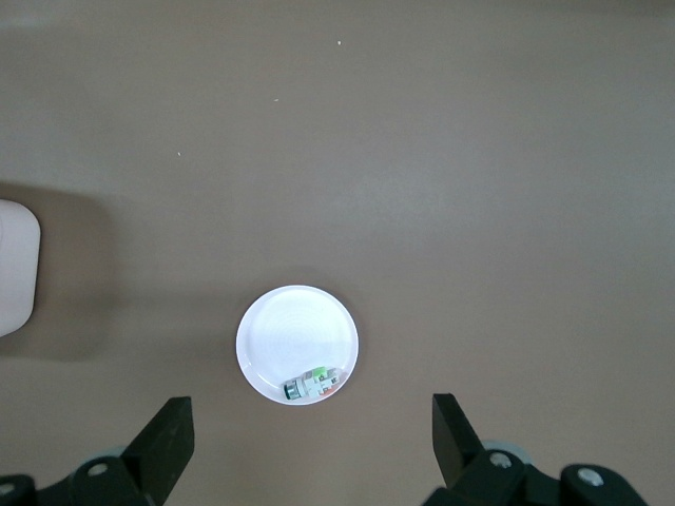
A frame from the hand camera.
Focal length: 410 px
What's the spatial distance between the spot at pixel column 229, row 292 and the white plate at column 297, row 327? 11.8 centimeters
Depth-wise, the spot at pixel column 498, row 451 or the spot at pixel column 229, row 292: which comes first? the spot at pixel column 498, row 451
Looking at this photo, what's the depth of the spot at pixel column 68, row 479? 10.4 centimeters
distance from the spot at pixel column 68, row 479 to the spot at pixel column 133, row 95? 63.0 centimeters
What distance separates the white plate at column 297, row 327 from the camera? 62.8 centimeters
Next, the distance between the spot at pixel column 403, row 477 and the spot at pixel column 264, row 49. 70.1 centimeters
